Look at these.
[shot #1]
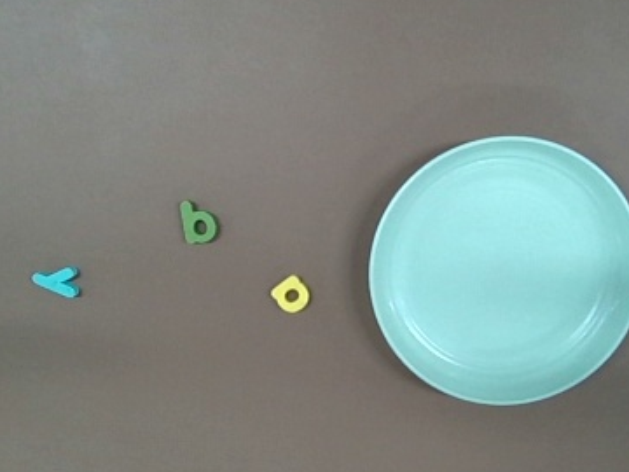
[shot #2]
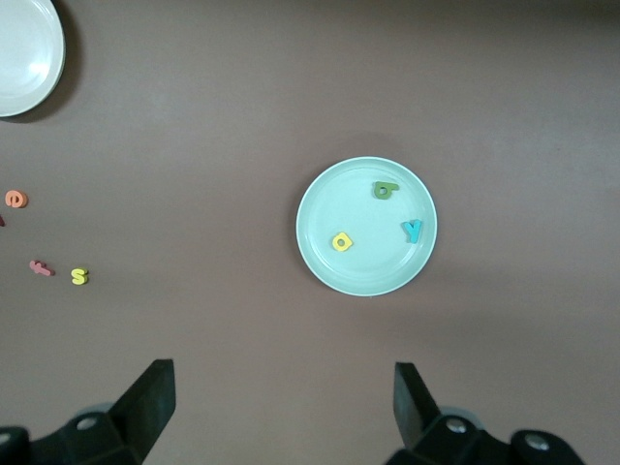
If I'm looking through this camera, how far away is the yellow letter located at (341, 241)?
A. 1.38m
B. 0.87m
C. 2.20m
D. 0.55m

D.

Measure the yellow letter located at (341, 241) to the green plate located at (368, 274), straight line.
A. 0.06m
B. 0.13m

A.

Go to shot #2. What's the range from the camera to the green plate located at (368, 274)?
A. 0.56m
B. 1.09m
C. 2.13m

A.

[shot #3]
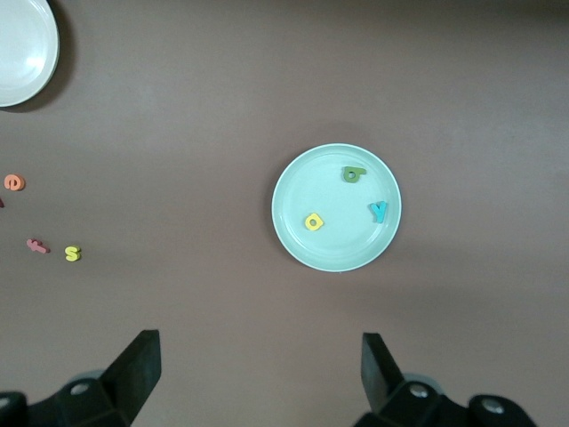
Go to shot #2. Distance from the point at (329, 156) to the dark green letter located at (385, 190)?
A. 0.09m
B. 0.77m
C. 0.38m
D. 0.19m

A.

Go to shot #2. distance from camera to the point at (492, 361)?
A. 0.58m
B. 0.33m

A.

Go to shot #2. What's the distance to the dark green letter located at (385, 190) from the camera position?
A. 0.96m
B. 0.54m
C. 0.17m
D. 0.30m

B.

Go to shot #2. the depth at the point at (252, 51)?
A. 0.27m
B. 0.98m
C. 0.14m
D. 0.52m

D.

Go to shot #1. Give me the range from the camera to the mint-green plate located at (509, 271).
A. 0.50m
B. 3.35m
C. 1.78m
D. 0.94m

A.

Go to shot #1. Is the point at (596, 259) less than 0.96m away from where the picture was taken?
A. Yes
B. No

A.

